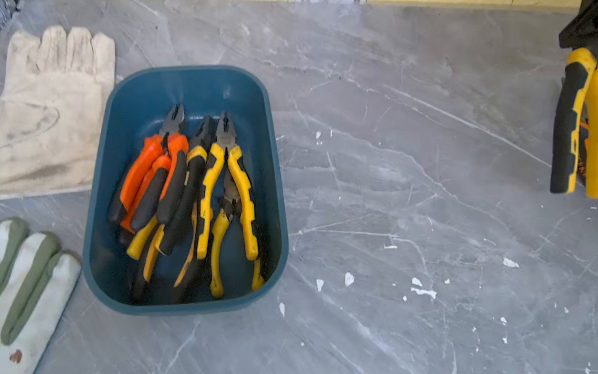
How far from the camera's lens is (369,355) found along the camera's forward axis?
302mm

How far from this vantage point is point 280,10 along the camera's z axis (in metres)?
0.54

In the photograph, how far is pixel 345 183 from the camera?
1.277 ft

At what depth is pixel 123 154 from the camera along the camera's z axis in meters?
0.33

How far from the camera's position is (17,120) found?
350 mm

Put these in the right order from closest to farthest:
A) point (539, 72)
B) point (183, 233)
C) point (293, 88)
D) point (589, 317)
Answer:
point (183, 233) < point (589, 317) < point (293, 88) < point (539, 72)

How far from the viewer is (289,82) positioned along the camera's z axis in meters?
0.46

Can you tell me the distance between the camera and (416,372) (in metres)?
0.30

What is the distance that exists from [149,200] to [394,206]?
0.26 meters

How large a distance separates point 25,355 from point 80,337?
0.04 m

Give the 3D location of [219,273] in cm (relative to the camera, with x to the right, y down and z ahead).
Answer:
(-7.4, 7.4, 29.7)

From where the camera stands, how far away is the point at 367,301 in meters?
0.33

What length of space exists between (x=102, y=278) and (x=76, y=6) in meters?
0.44

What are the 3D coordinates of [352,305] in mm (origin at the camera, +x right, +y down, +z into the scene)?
(48, 105, 321)

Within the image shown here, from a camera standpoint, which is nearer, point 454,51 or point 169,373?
point 169,373

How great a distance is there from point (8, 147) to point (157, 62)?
20.7 centimetres

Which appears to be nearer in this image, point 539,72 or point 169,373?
point 169,373

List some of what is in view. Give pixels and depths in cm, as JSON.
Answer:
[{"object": "dark teal storage box", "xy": [128, 90], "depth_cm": 33.8}]
